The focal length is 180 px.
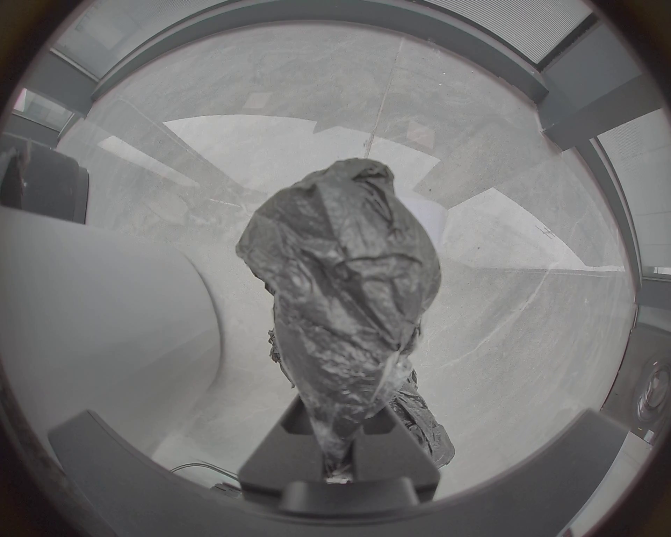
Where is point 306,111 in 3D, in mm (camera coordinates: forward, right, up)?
(142, -27, 157)

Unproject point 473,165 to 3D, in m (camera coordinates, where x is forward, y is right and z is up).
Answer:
(0.142, 0.146, 0.108)

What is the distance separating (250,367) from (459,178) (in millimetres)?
288

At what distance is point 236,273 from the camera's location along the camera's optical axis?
15.9 centimetres

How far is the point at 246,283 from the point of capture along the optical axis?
0.16 m

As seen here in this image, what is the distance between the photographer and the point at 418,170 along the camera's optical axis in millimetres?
147

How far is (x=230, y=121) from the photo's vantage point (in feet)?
0.47

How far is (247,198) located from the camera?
15.2cm

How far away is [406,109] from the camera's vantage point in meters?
0.14

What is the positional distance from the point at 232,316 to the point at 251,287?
38 mm

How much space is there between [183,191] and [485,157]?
329 mm

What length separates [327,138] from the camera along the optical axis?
0.475 ft

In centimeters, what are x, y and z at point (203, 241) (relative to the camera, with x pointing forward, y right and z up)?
(15.5, -12.9, 2.8)

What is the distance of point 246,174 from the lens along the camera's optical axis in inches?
5.88

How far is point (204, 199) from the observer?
0.497ft

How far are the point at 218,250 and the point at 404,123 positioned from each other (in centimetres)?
22.2

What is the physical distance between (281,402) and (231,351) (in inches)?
3.08

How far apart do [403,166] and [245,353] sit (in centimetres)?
24.1
